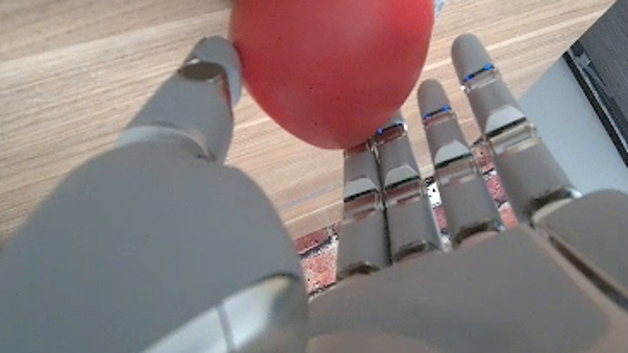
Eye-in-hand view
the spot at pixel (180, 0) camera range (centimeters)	16.2
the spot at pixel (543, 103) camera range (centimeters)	167.0
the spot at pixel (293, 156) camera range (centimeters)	35.7
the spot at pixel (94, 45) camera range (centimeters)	16.9
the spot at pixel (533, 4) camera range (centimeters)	25.9
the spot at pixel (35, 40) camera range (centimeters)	15.8
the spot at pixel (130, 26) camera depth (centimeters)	16.5
